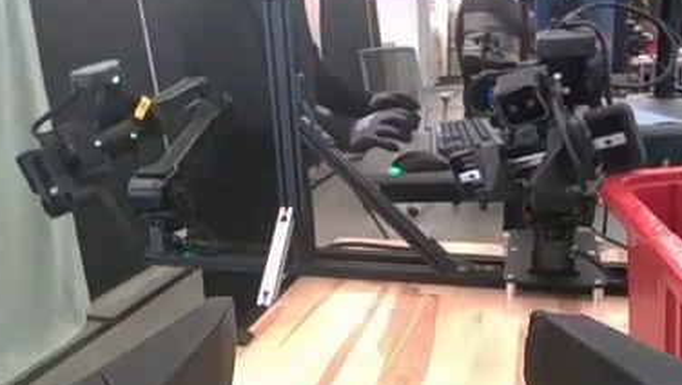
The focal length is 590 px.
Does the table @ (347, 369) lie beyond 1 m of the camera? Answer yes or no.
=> no
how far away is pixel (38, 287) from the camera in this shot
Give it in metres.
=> 2.47 m
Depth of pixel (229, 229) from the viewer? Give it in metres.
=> 1.00 m
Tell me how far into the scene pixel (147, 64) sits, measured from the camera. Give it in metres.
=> 3.25 m
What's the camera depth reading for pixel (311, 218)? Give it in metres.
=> 0.88 m
